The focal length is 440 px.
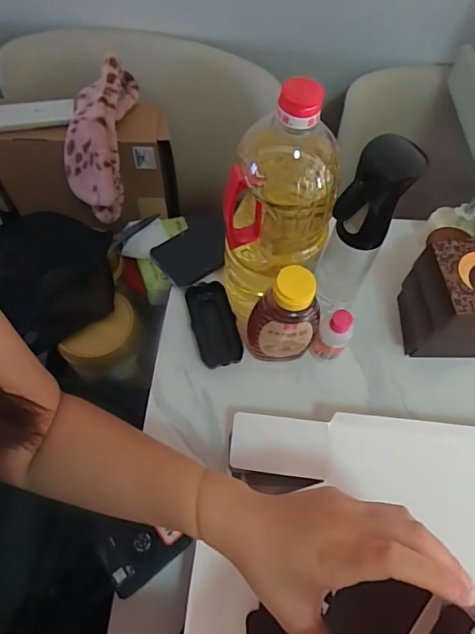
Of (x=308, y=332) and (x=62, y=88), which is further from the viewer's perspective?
(x=62, y=88)

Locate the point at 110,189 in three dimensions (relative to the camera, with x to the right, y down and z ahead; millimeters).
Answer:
(-183, -183, 632)

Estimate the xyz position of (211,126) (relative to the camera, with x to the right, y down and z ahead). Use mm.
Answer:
(-41, -306, 706)

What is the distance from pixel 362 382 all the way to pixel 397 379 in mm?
44

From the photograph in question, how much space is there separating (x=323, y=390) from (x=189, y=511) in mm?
252

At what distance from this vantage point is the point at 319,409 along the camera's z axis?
519mm

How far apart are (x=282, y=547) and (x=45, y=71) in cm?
70.7

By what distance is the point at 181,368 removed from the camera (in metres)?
0.534

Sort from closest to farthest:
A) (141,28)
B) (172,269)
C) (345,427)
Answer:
1. (345,427)
2. (172,269)
3. (141,28)

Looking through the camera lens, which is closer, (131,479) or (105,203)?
(131,479)

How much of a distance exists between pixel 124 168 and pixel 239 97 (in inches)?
7.97

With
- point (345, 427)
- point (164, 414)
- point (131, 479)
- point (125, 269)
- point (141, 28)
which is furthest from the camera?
point (125, 269)

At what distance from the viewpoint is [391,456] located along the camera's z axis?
0.452 meters

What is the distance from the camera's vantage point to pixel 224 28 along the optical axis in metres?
0.619

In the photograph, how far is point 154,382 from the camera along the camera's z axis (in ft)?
1.707

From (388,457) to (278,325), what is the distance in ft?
0.580

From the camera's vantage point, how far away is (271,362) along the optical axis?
0.544 meters

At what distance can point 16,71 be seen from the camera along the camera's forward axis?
66.4cm

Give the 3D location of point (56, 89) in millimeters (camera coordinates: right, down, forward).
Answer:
(-274, -344, 663)

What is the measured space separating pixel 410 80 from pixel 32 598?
0.810 meters

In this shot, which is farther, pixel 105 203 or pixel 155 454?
pixel 105 203

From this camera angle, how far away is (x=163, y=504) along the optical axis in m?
0.343

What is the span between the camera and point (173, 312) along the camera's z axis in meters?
0.559
